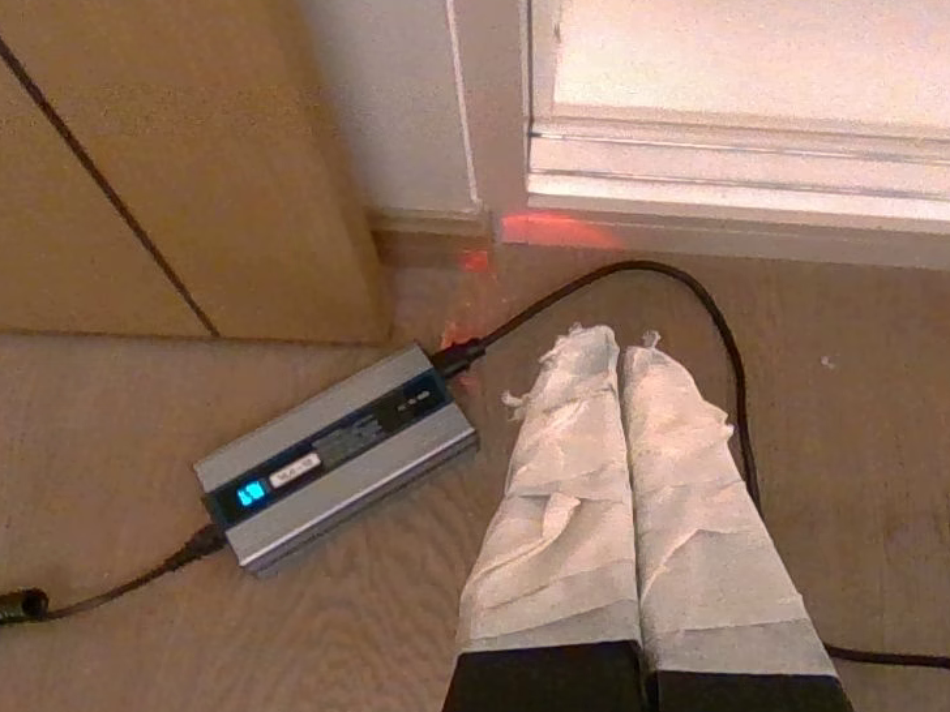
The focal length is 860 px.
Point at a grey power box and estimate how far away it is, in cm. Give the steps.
Position in the image: (304, 470)
Opposite edges: (219, 525), (447, 387)
Size in pixels = √((447 − 219)² + (525 − 387)²) = 267 px
Actual size ≈ 21.4 cm
Distance = focal length × actual size ÷ size in pixels = 860 × 21.4 ÷ 267 = 68.9 cm
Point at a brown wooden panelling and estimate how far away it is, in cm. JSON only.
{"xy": [142, 11], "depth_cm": 43.7}
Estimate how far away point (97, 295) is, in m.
0.718
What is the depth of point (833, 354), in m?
0.796
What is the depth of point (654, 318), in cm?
80.9
